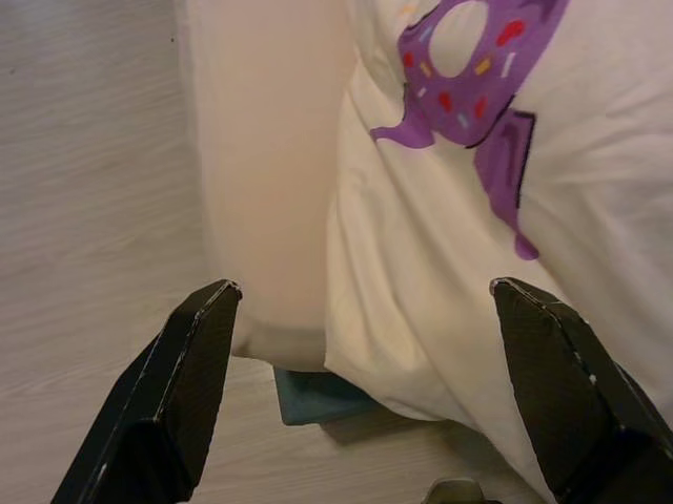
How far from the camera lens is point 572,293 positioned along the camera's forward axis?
0.449ft

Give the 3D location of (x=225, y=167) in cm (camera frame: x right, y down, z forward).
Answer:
(-9.5, -7.2, 36.2)

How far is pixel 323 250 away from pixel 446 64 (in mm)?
174

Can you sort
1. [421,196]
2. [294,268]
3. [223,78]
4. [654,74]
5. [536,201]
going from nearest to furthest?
1. [654,74]
2. [536,201]
3. [421,196]
4. [294,268]
5. [223,78]

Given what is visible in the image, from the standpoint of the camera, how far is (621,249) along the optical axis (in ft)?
0.386

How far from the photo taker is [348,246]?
256 mm

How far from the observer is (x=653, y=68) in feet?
0.364

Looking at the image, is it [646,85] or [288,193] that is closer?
[646,85]

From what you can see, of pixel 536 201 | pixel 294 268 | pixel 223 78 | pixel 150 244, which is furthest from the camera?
pixel 150 244

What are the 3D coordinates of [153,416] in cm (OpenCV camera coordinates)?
(-2.9, 2.5, 6.7)

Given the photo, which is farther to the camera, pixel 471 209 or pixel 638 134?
pixel 471 209

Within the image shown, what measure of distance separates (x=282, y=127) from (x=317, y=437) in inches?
19.86

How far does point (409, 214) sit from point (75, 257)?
2.788ft

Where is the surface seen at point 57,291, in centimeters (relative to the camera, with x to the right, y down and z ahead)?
(-54.7, 7.2, 84.1)

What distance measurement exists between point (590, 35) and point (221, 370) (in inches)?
5.32

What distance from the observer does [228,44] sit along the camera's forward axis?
38.8 centimetres

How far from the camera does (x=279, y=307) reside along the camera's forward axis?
33.2 centimetres

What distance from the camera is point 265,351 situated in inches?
14.11

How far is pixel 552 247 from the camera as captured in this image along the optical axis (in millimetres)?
139

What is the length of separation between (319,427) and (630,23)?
26.16 inches

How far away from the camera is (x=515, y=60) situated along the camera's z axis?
0.481ft

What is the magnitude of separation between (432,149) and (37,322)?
89.0cm

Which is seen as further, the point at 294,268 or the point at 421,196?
the point at 294,268
